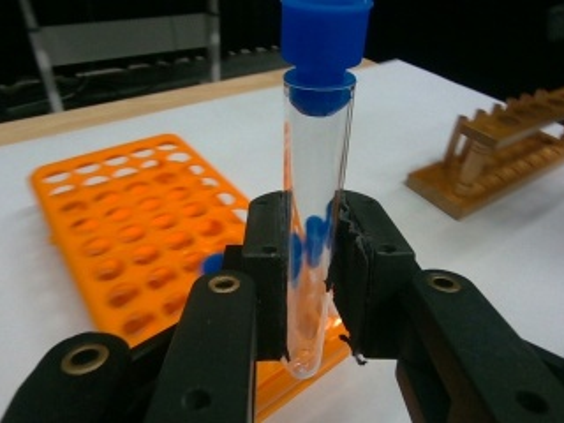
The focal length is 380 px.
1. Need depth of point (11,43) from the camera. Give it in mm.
1775 mm
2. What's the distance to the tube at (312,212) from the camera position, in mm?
79 mm
